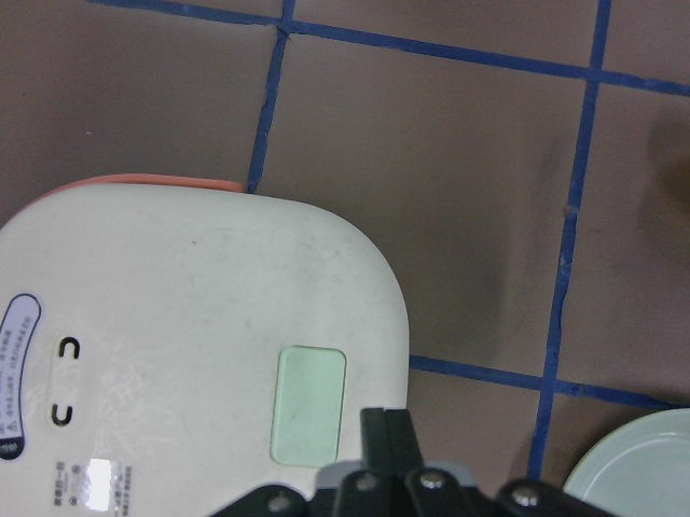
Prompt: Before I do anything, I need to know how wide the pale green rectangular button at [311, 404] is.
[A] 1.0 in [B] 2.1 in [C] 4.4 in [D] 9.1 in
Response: [A] 1.0 in

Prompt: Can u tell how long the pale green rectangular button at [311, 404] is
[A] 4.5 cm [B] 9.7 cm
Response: [A] 4.5 cm

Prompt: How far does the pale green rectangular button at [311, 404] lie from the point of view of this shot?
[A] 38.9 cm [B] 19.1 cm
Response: [B] 19.1 cm

